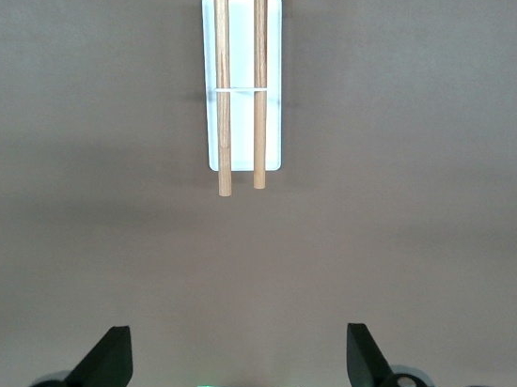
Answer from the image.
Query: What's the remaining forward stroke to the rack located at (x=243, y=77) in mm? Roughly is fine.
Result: 361
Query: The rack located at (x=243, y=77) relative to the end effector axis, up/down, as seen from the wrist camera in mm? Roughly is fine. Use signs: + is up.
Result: 194
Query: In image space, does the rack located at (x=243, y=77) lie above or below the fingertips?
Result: above
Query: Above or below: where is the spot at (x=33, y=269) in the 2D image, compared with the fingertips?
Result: above
